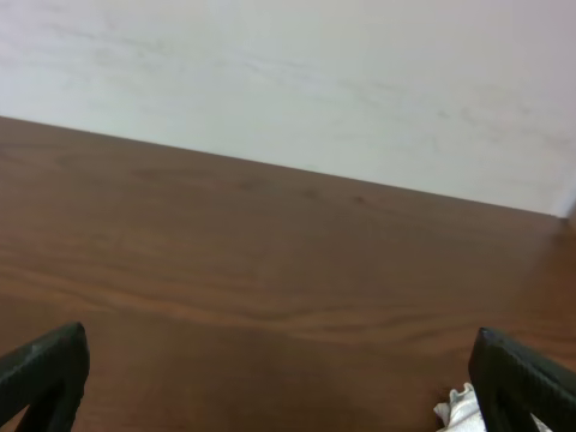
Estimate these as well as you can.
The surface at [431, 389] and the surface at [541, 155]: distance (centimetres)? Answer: 48.1
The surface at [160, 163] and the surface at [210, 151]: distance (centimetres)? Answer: 9.3
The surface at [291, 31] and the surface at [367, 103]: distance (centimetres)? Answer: 14.9
